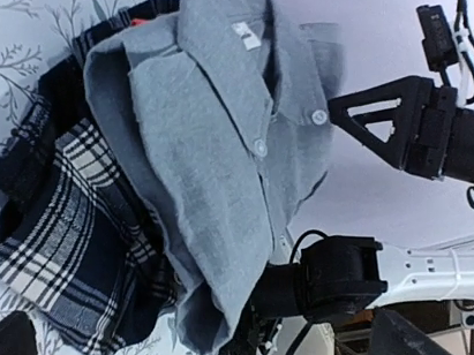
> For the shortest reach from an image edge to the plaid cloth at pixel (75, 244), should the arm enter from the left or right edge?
Left
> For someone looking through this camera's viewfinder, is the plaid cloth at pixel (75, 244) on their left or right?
Left
